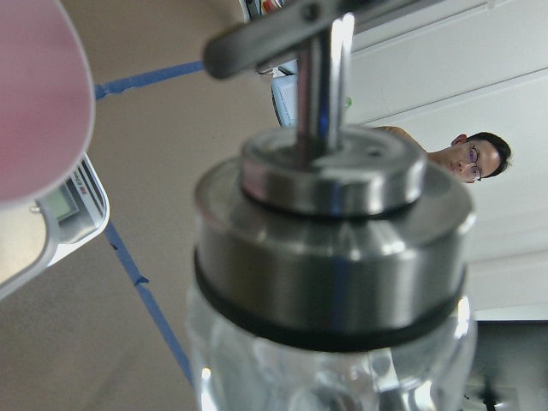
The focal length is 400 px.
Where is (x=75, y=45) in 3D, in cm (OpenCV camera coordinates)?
(-5.8, -4.6, 11.5)

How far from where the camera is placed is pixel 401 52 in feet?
7.326

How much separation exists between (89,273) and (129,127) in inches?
4.80

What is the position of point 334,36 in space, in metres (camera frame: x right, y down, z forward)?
(0.028, -0.079, 0.187)

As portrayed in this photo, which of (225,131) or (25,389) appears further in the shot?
(225,131)

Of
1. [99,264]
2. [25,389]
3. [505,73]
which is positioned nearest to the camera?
[25,389]

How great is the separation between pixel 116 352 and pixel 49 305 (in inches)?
2.21

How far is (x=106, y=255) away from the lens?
26.0cm

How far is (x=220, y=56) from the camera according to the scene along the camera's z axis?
17.1 cm

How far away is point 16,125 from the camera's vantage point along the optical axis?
0.117 metres

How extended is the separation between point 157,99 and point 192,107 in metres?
0.052

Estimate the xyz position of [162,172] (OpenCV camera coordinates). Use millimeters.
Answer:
(-95, -27, 333)

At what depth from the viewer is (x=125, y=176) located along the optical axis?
0.293 meters

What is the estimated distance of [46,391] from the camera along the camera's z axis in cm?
20.4

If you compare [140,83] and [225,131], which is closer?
[140,83]

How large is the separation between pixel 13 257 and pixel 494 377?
3.232ft

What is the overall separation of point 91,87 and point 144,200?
0.197m

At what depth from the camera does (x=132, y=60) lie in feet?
1.086

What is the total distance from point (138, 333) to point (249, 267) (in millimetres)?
100

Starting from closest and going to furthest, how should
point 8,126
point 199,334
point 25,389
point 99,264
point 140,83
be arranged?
point 8,126, point 25,389, point 99,264, point 199,334, point 140,83

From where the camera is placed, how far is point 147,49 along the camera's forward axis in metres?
0.355

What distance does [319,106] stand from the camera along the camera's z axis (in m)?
0.223

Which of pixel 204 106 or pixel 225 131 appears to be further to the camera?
pixel 225 131
